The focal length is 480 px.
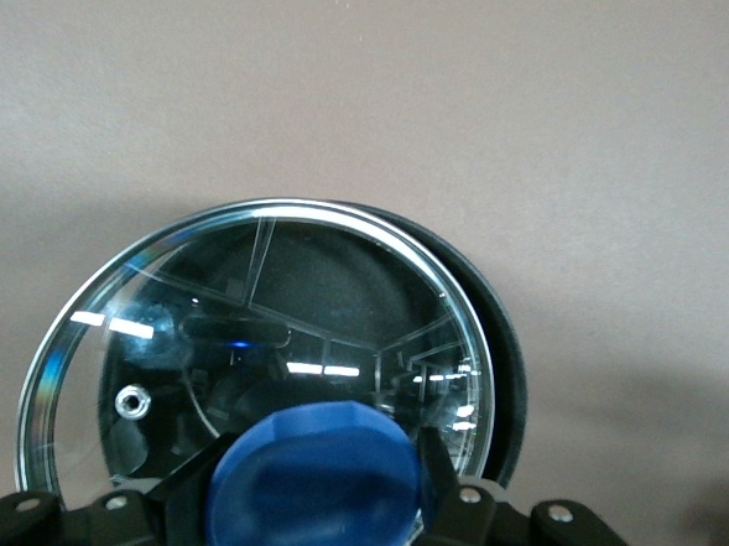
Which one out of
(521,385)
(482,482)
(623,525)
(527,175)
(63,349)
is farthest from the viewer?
(623,525)

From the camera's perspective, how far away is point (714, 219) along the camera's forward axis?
28.8 cm

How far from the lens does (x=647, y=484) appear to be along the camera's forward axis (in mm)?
302

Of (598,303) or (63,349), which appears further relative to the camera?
(598,303)

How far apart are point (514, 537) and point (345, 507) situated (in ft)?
0.17

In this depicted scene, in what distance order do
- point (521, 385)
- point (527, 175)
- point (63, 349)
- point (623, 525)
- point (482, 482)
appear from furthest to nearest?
point (623, 525) → point (527, 175) → point (521, 385) → point (63, 349) → point (482, 482)

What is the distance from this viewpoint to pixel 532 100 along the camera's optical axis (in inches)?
10.62

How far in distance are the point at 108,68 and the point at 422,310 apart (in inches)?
8.04

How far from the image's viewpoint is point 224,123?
10.05 inches

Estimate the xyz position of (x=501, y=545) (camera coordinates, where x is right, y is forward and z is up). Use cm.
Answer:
(3.0, 10.3, -5.9)

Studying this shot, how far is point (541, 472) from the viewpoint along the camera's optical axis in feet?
0.96

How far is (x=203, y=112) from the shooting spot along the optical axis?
0.25 metres

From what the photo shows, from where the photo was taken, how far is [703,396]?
0.30 meters

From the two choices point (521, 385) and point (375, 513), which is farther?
point (521, 385)

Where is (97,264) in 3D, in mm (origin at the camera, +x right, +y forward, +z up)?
(-145, 256, 5)

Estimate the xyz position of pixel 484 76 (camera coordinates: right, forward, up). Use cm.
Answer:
(6.6, 26.6, 10.8)

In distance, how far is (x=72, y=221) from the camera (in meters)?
0.25

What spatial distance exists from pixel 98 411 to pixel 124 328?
0.03m

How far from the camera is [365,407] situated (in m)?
0.14

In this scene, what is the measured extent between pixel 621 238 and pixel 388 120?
0.15 m

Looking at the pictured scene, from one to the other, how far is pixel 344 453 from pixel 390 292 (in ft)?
0.25

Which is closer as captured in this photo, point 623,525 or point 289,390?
point 289,390

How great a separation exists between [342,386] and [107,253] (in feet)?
0.50
